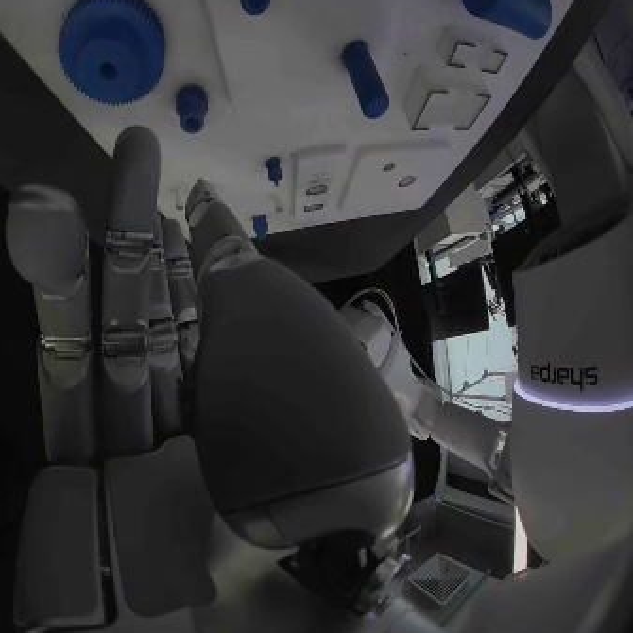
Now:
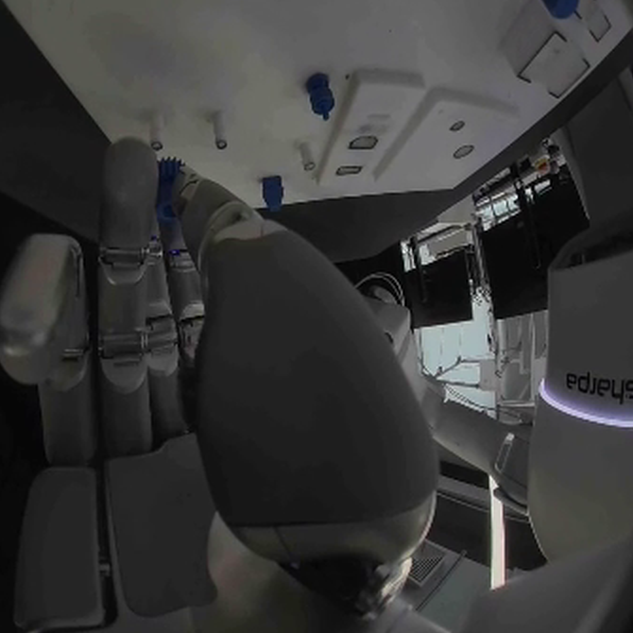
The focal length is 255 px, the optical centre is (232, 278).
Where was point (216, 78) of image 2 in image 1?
[210, 168]
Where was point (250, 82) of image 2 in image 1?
[230, 167]
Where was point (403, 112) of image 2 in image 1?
[339, 167]
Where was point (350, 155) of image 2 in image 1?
[310, 198]
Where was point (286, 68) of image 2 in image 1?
[250, 158]
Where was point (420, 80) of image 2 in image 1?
[343, 147]
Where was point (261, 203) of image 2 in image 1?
[253, 234]
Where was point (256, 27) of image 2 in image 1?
[227, 143]
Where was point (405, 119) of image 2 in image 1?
[343, 171]
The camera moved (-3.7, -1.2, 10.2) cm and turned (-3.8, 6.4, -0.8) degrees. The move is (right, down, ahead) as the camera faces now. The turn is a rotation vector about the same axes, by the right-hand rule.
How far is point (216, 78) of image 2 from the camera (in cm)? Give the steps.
Match in image 1: (210, 168)
Lens distortion: too large to triangulate
Estimated depth ≈ 12.5 cm
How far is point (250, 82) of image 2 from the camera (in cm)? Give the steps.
Match in image 1: (230, 167)
Lens distortion: too large to triangulate
Estimated depth ≈ 13.0 cm
